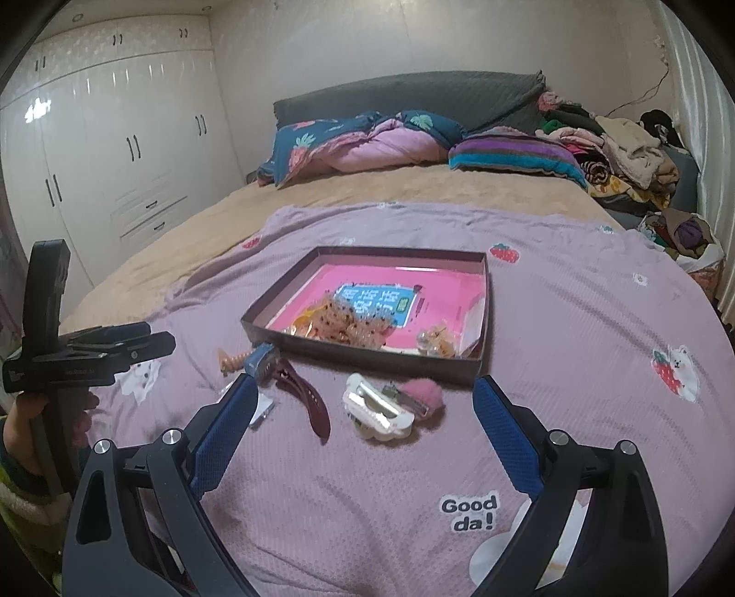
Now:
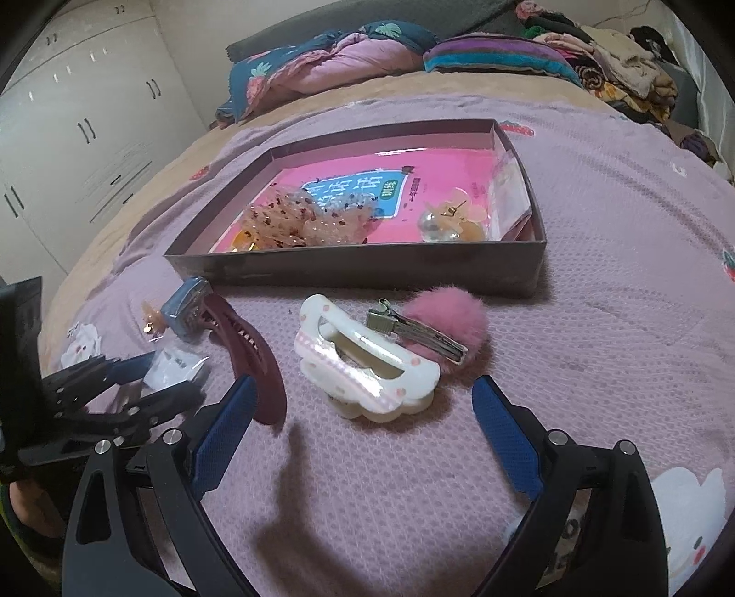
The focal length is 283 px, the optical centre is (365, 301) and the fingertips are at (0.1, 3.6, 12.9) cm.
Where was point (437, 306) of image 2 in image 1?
[417, 387]
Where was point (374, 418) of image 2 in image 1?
[379, 437]
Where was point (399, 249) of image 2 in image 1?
[403, 355]
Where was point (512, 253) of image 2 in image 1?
[462, 364]
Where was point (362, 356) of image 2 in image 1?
[378, 406]
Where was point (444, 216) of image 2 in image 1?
[431, 337]
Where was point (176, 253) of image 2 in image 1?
[248, 321]
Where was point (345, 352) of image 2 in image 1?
[369, 404]
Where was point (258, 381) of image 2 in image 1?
[314, 414]
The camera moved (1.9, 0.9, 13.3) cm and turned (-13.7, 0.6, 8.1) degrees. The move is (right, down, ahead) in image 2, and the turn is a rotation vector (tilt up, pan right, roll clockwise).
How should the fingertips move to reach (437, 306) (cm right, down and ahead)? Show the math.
Match in image 1: (417, 387)
Lens distortion: too large to triangulate
Depth by eye ≈ 12.0 cm
Right of the camera = (x - centre x) · depth / focal length = (437 - 365) · 12.0 / 283 = 3.1 cm
Down from the camera = (y - centre y) · depth / focal length = (306 - 301) · 12.0 / 283 = 0.2 cm
Offset = (right, down, depth) - fingertips = (3.1, 0.2, 12.0) - (0.1, 3.6, 12.9) = (3.0, -3.4, -0.9) cm
Between the fingers? no
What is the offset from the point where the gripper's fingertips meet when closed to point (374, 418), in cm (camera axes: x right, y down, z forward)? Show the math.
Match in image 1: (379, 437)
Lens distortion: too large to triangulate
Depth by eye ≈ 11.7 cm
Right of the camera ≈ 0.4 cm
Down from the camera ≈ 5.1 cm
Offset = (right, down, depth) - fingertips = (0.4, 5.1, 11.7) - (0.1, 3.6, 12.9) = (0.3, 1.5, -1.2) cm
Between the fingers? maybe
